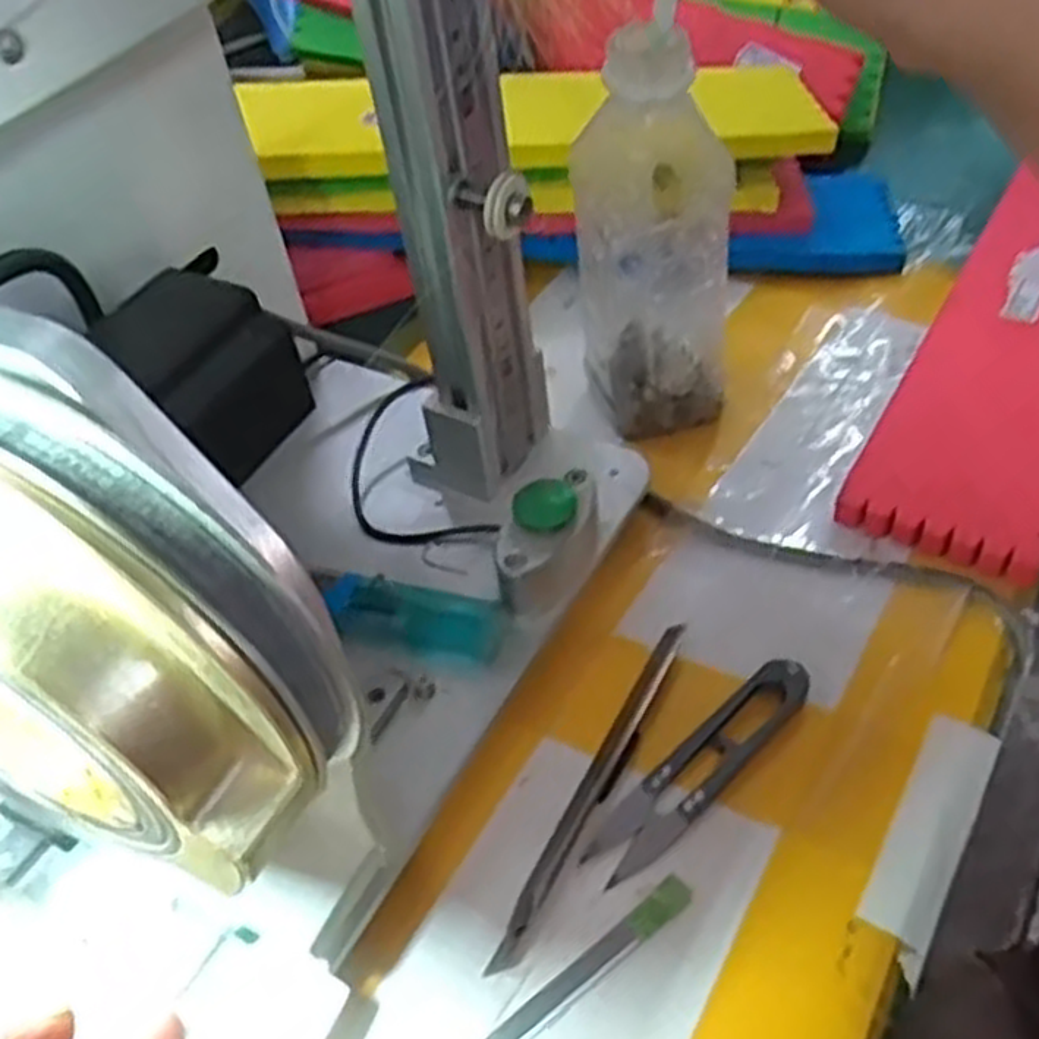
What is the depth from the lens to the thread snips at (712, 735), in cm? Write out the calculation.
Edge pixels: (605, 885), (809, 681)
Real span parallel to the image plane ≈ 9.7 cm
Span in pixels = √((809 − 605)² + (885 − 681)²) = 288 px
Focal length ≈ 1050 px
Depth = focal length × real span / span in pixels = 1050 × 9.7 / 288 = 35.4 cm
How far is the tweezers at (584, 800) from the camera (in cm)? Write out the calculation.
Edge pixels: (682, 624), (490, 976)
Real span parallel to the image plane ≈ 13.5 cm
Span in pixels = √((682 − 490)² + (976 − 624)²) = 401 px
Depth = focal length × real span / span in pixels = 1050 × 13.5 / 401 = 35.3 cm
